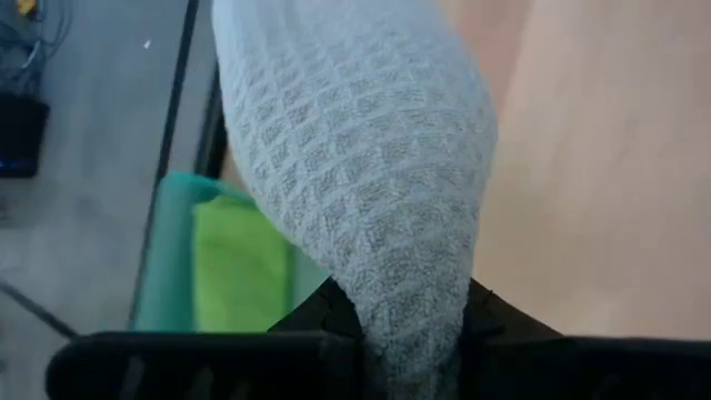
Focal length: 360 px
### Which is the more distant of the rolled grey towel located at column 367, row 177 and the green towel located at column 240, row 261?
The farther one is the green towel.

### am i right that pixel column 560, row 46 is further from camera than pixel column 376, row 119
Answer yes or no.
yes

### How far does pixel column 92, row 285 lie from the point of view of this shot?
1.888 m from the camera.

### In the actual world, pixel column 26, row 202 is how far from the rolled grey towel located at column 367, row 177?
Looks like 2.990 m.

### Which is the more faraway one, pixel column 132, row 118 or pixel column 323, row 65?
Pixel column 132, row 118 is deeper.

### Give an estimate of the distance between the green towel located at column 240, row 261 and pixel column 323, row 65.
My estimate is 0.238 m.

